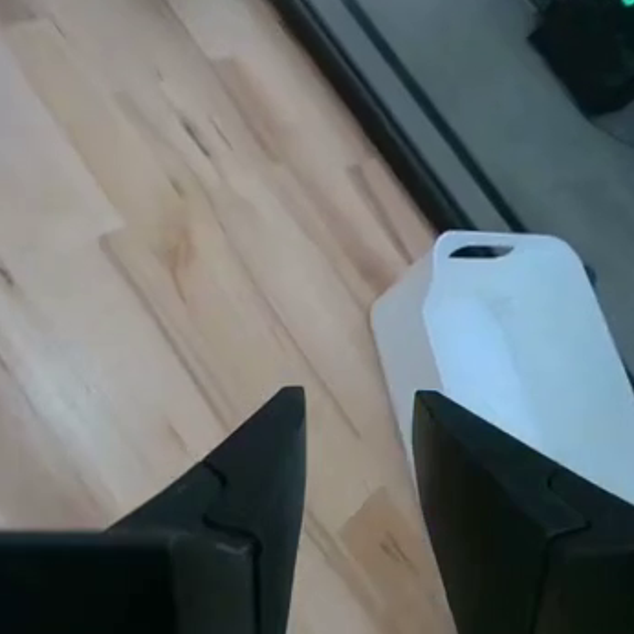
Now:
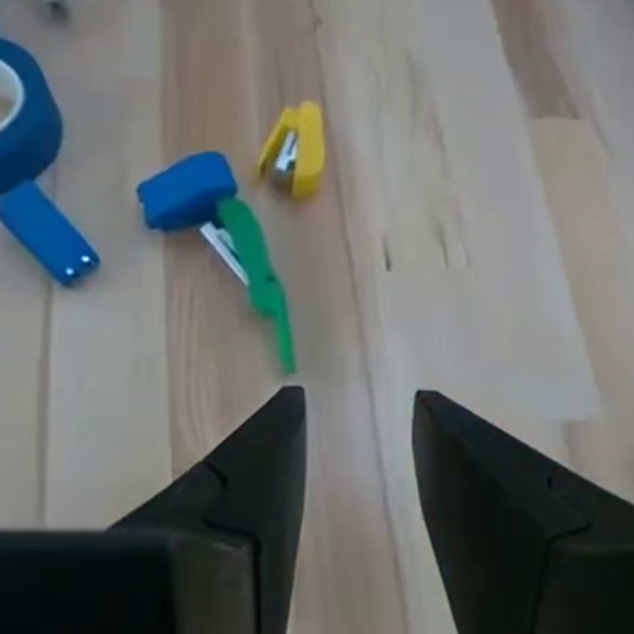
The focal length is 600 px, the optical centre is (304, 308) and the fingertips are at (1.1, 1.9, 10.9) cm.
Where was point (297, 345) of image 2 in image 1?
out of view
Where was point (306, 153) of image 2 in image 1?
out of view
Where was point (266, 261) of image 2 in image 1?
out of view
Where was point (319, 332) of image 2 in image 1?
out of view
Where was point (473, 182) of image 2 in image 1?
out of view
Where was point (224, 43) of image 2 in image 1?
out of view
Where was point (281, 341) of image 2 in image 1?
out of view
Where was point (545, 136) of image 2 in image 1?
[15, 40]
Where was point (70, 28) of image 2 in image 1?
out of view
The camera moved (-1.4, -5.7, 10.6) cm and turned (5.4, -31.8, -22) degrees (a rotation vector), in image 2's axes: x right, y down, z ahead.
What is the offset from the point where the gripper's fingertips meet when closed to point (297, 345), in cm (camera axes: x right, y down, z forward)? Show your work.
Match in image 1: out of view, so can't triangulate
Estimated depth: about 24.1 cm
Right of the camera = (x - centre x) * depth / focal length = (297 - 304) * 24.1 / 600 = -0.3 cm
Down from the camera = (y - centre y) * depth / focal length = (345 - 308) * 24.1 / 600 = 1.5 cm
From the fingertips = (right, down, depth) - fingertips = (-0.3, 1.5, 24.1) - (1.1, 1.9, 10.9) = (-1.4, -0.4, 13.2) cm
Would the fingertips close on that exact spot? no
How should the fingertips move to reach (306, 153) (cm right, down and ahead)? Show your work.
Match in image 1: out of view, so can't triangulate
Estimated depth: about 25.4 cm
Right of the camera = (x - centre x) * depth / focal length = (306 - 304) * 25.4 / 600 = 0.1 cm
Down from the camera = (y - centre y) * depth / focal length = (153 - 308) * 25.4 / 600 = -6.6 cm
From the fingertips = (right, down, depth) - fingertips = (0.1, -6.6, 25.4) - (1.1, 1.9, 10.9) = (-1.0, -8.5, 14.5) cm
Would the fingertips close on that exact spot? no
